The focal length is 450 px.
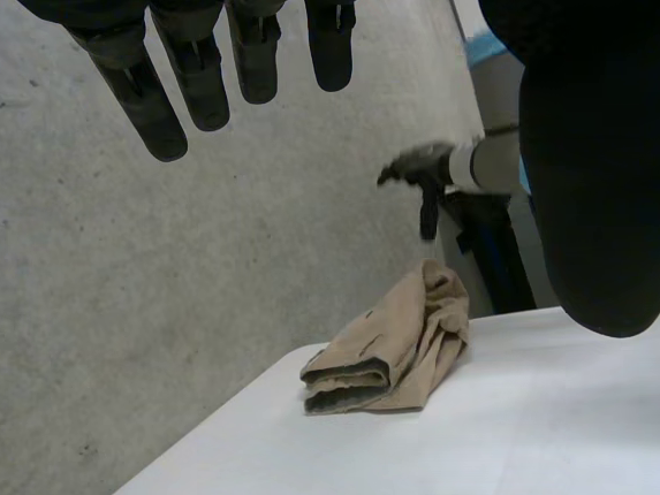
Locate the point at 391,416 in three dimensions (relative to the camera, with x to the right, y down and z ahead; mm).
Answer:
(73, 203, 535)

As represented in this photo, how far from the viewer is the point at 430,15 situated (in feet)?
7.199

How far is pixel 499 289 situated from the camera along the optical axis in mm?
1978

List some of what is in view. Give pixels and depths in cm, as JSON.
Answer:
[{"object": "folded tan garment", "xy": [391, 350], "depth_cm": 57.2}]

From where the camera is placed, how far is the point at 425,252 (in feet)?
5.182

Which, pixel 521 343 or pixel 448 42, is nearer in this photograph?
pixel 521 343

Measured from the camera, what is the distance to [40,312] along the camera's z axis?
628 mm

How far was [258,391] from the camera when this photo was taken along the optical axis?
0.800 meters

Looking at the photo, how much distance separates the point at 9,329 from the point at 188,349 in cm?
26.6

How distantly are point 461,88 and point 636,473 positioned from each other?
229.5 cm

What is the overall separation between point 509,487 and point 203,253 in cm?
66.0

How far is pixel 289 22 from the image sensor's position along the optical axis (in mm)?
1257

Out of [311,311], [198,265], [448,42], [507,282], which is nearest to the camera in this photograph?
[198,265]

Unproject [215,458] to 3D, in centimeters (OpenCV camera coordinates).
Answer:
(-15.5, 28.8, 60.9)

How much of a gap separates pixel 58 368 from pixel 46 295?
0.104 meters

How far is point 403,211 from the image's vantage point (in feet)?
5.001

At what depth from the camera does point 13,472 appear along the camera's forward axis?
0.562m
